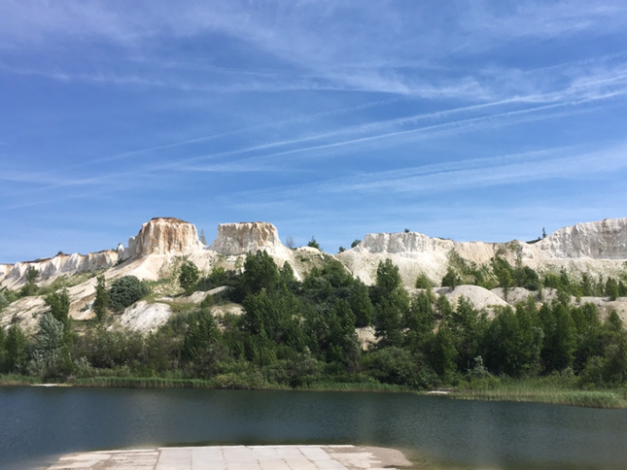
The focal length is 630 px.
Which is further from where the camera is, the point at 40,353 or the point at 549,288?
the point at 549,288

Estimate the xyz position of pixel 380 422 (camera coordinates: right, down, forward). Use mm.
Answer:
(3108, 8719, 28832)

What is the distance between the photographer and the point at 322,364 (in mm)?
47491

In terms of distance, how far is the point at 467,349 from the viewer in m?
48.0

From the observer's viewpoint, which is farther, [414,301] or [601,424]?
[414,301]

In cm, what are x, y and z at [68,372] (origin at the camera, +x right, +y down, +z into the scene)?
(-1826, 1031, 4778)

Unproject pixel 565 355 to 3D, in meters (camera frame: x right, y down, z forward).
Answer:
(18.65, 8.98, 45.57)

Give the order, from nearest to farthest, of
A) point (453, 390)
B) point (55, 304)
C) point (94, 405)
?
point (94, 405) → point (453, 390) → point (55, 304)

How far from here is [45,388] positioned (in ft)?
144

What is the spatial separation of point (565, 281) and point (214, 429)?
5164 cm

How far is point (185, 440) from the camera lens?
24.5 m

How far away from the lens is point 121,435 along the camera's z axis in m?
25.3

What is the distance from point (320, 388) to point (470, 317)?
48.5 ft

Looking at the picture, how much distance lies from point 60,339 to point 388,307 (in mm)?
26457

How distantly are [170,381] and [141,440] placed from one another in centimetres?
2227

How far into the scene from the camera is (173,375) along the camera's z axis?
47.9 m

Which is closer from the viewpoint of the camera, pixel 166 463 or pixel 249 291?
pixel 166 463

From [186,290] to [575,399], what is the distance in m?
47.2

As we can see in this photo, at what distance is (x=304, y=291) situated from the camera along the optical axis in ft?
226

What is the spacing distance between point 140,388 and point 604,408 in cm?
3008

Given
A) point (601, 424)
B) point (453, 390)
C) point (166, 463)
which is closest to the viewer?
point (166, 463)

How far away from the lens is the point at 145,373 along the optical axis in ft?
157

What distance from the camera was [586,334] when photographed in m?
46.7
